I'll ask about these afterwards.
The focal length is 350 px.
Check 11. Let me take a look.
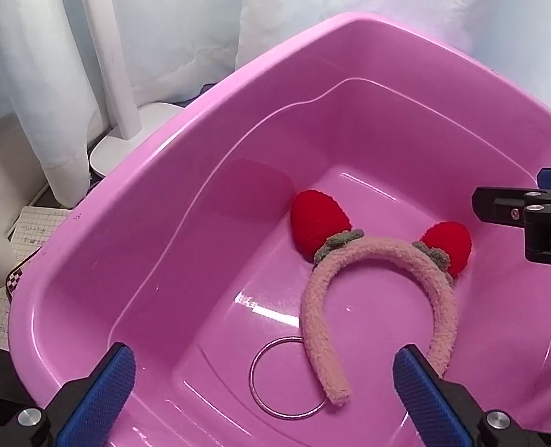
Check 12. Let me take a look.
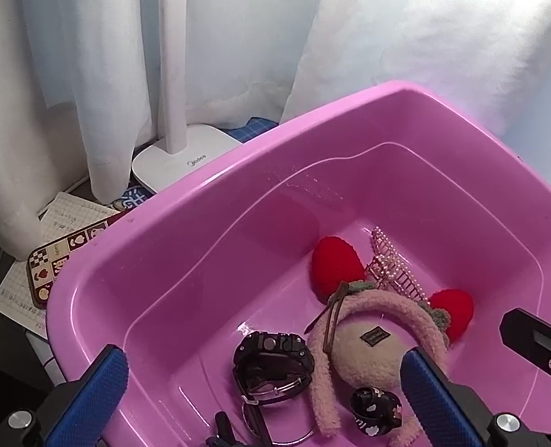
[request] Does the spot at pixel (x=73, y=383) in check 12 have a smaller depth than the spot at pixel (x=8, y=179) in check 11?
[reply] yep
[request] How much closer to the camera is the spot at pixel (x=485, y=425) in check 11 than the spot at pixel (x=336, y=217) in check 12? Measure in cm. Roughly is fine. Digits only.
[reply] 30
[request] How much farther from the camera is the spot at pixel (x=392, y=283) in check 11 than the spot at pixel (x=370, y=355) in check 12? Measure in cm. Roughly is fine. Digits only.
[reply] 6
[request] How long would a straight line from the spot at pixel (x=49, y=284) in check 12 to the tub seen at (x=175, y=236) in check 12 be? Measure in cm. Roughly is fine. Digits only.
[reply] 23
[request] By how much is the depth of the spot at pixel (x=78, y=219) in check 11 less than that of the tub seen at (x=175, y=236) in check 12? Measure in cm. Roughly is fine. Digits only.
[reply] 5
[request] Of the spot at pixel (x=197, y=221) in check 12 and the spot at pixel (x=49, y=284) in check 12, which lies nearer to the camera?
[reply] spot at pixel (x=197, y=221) in check 12
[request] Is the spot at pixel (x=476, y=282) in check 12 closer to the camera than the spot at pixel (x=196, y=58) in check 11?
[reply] yep
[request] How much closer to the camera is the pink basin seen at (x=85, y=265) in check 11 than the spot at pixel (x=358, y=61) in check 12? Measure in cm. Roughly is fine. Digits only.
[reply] 21
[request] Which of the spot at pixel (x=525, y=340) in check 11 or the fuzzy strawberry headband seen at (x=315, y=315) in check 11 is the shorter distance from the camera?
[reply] spot at pixel (x=525, y=340) in check 11
